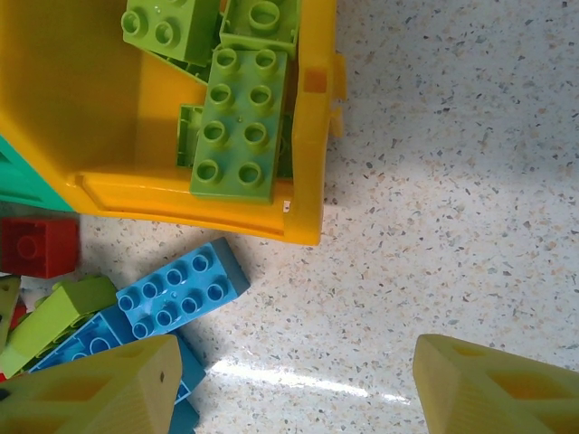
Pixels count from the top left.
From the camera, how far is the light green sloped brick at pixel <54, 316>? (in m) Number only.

0.182

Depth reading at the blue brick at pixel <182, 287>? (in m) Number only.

0.181

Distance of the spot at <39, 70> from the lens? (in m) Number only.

0.136

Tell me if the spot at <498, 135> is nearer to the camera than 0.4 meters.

yes

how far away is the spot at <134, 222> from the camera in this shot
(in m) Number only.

0.204

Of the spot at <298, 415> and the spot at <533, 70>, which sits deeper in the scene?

spot at <298, 415>

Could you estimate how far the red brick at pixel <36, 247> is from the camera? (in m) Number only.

0.192

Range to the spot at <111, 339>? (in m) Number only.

0.188

